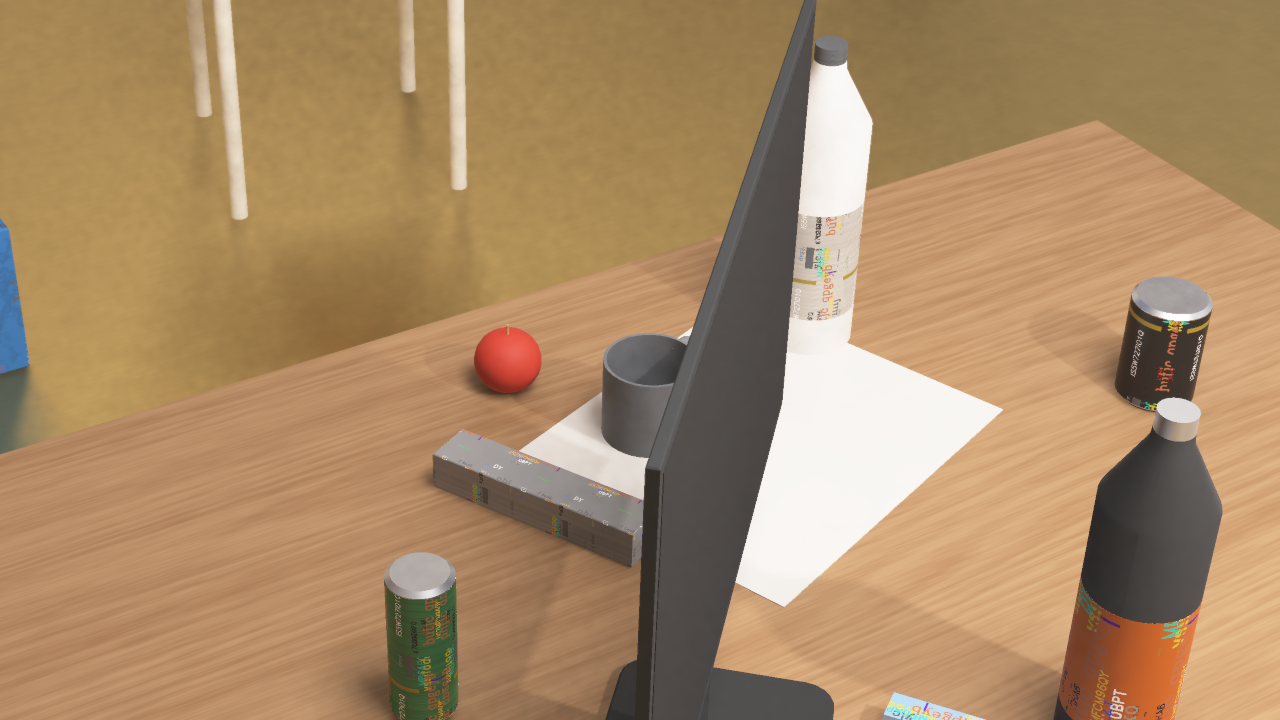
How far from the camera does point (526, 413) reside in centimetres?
198.4

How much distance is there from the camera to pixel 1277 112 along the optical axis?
13.278ft

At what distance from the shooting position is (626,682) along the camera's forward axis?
1674 millimetres

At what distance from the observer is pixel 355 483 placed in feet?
6.196

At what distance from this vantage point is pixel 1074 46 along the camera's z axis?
4.256 metres

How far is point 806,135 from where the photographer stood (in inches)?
76.73

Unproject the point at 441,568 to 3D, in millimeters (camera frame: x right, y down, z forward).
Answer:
(-147, 155, 1589)

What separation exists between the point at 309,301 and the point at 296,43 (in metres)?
0.931

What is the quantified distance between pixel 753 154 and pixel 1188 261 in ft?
3.350

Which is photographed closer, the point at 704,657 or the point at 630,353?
the point at 704,657

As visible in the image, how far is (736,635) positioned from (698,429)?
558 mm

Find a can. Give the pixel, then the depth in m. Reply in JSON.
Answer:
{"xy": [421, 637], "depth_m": 1.586}

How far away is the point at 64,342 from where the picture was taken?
328.2 cm

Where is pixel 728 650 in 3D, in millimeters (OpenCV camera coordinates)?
(71, 234, 1723)

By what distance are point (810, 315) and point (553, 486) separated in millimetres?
356

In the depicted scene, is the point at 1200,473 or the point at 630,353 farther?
the point at 630,353

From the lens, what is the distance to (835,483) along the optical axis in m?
1.908

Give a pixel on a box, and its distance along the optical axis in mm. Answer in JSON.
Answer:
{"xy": [541, 496], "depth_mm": 1821}

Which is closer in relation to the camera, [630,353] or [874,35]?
[630,353]
